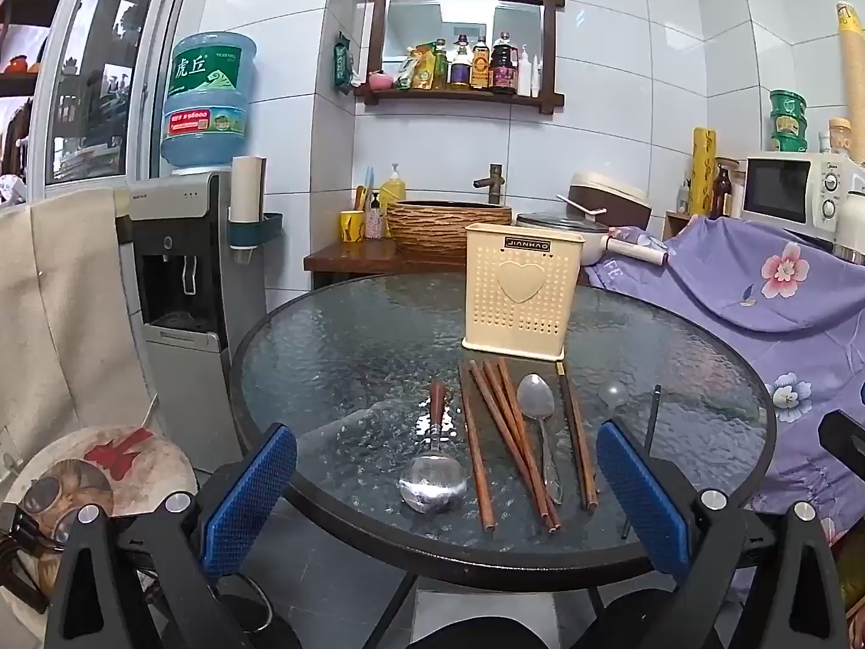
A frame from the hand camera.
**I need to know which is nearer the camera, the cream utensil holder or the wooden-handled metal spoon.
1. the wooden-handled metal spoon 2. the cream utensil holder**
1.

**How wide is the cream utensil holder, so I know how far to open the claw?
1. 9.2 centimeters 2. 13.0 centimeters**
2.

